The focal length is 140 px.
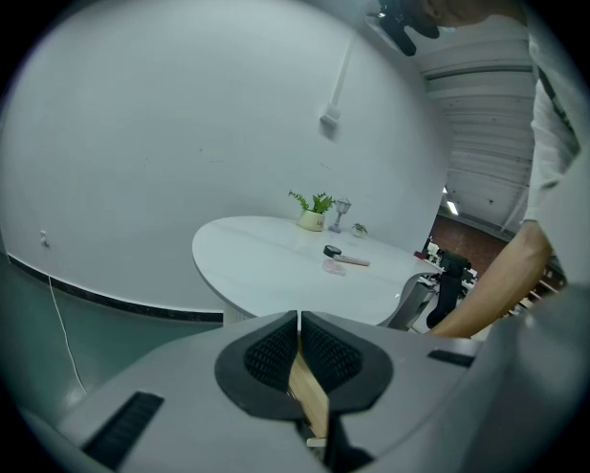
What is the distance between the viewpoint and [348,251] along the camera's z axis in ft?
1.58

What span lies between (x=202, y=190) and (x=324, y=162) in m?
0.62

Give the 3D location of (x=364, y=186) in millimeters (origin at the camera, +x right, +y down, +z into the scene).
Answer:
(459, -336, 869)

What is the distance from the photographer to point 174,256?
0.61m

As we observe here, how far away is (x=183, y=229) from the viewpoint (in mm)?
584

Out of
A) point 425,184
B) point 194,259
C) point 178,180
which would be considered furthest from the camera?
point 425,184

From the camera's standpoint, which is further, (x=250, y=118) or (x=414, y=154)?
(x=414, y=154)

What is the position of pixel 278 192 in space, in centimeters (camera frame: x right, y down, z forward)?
(-8.0, -21.5, 69.2)

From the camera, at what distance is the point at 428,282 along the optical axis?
1.39 m

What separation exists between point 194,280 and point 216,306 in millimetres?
226

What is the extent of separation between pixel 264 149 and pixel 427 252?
480.8cm

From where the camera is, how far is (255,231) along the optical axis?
412mm

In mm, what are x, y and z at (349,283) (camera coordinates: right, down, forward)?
(107, 93, 264)

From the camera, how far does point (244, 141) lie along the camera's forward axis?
0.56 metres

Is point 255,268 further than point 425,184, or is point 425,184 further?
point 425,184

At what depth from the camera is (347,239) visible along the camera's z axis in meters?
0.66

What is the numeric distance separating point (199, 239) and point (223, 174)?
0.43 meters

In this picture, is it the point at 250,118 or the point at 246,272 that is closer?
the point at 246,272

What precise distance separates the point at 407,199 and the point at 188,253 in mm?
1700

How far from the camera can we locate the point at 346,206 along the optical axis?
2.390 feet

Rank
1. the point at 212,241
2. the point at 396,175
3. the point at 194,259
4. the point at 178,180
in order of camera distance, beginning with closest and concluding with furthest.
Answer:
1. the point at 194,259
2. the point at 212,241
3. the point at 178,180
4. the point at 396,175

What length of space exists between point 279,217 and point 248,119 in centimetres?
48.9

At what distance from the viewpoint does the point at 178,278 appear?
2.121ft
